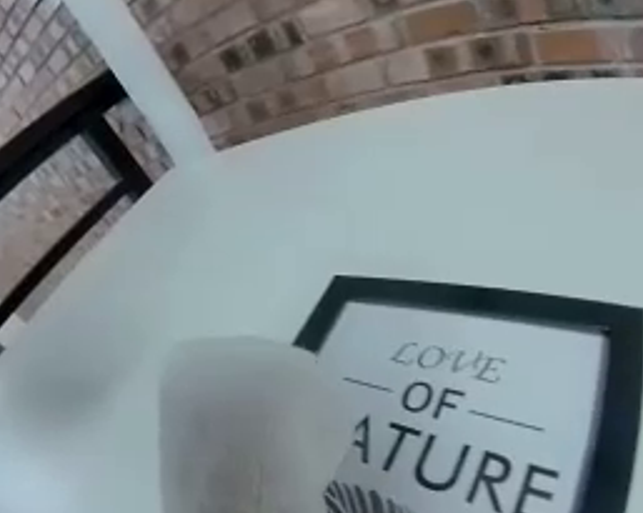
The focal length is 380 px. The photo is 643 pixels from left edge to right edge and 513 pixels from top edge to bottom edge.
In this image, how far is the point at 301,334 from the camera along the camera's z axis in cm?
20.5

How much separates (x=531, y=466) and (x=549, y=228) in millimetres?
150

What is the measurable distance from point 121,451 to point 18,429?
162 millimetres

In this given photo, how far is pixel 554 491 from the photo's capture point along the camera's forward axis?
0.110 meters

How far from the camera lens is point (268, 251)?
31.2 centimetres

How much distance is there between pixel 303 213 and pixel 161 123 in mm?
523

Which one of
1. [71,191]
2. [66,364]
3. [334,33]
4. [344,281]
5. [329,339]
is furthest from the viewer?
[71,191]

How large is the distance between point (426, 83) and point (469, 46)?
98mm

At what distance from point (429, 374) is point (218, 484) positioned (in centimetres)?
11.0

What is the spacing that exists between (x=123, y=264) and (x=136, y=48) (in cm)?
46.4

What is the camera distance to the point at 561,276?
19.4cm

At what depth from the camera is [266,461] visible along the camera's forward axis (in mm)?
90

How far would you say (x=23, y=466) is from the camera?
0.684 feet

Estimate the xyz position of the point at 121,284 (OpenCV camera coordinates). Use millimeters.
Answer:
(-220, 23, 382)

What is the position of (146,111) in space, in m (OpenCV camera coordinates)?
(-0.327, -0.300, 0.698)

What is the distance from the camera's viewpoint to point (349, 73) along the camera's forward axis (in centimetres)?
71.9

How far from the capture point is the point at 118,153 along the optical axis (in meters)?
0.837

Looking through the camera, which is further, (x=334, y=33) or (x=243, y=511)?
(x=334, y=33)

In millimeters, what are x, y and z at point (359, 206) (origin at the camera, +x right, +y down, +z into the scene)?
(30, -40, 314)

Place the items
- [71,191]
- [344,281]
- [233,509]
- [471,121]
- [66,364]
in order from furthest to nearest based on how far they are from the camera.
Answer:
[71,191] > [471,121] > [66,364] > [344,281] > [233,509]

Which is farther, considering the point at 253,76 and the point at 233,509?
the point at 253,76

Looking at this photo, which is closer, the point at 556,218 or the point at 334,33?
the point at 556,218

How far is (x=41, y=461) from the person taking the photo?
20.8cm
